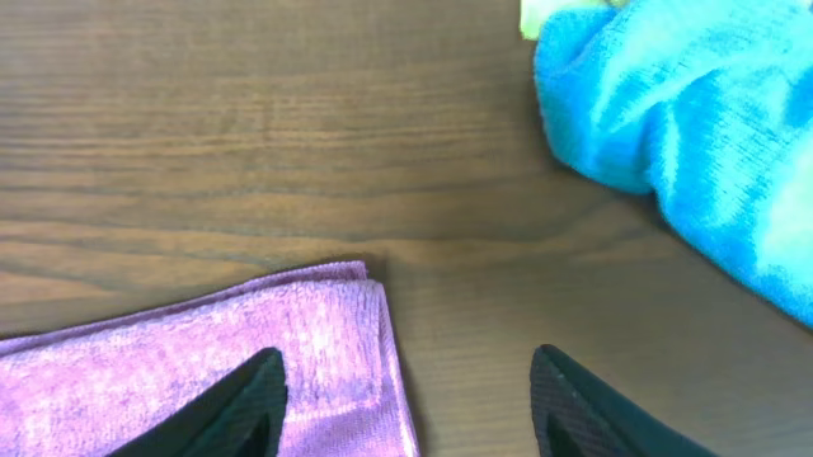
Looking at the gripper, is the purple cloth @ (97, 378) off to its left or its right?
left
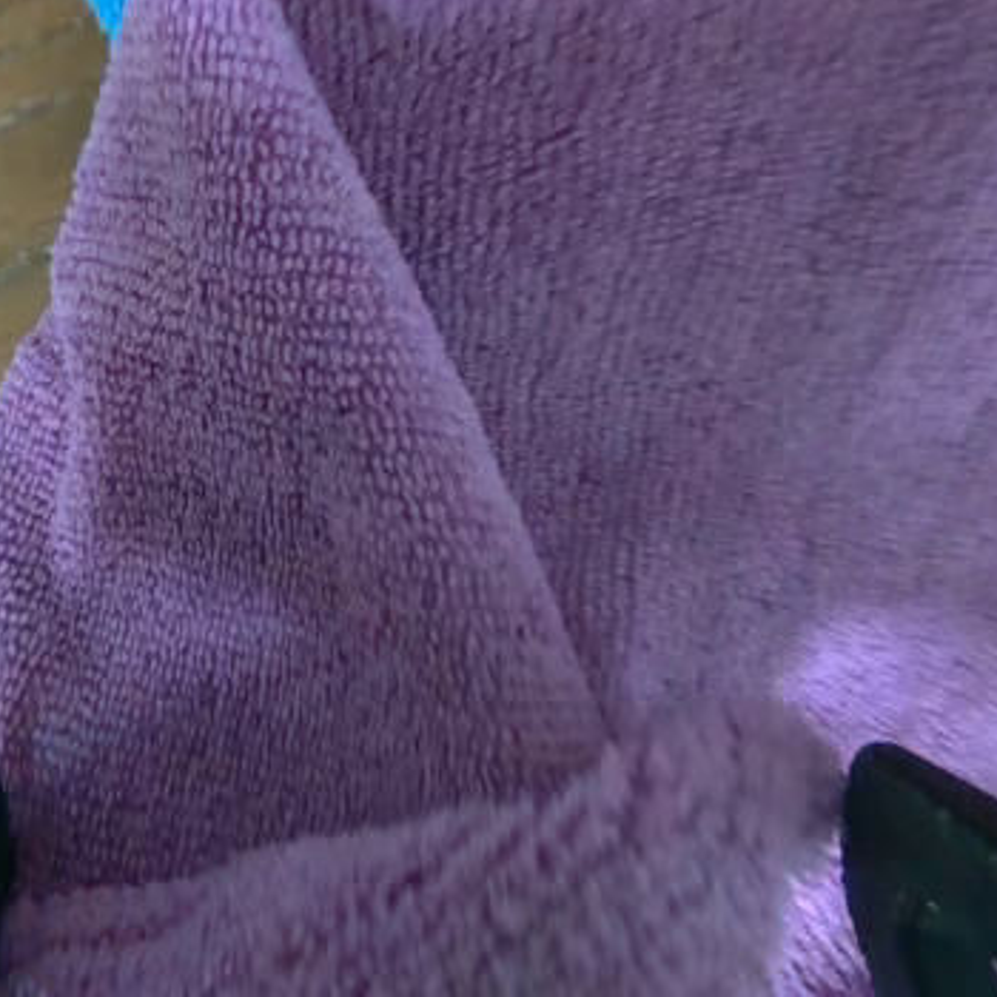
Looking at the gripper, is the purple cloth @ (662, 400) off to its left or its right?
right
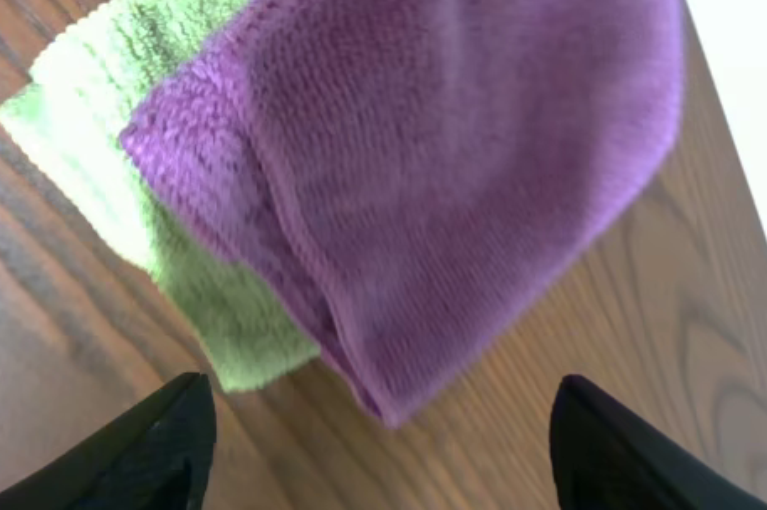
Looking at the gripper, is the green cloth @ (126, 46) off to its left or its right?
left
